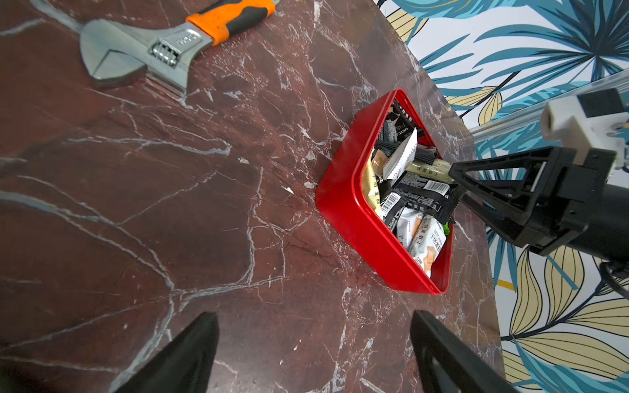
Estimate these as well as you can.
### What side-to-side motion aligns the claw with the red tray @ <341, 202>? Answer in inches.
1.0 in right

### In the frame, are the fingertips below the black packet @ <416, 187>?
yes

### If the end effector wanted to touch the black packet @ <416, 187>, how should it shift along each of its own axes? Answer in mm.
131 mm right, then 30 mm down, then 192 mm forward

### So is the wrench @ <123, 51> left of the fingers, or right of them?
left

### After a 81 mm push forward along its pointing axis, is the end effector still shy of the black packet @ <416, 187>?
yes

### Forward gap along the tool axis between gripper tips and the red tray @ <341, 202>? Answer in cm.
roughly 11.9 cm

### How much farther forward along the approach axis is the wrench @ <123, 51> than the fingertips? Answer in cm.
roughly 10.0 cm

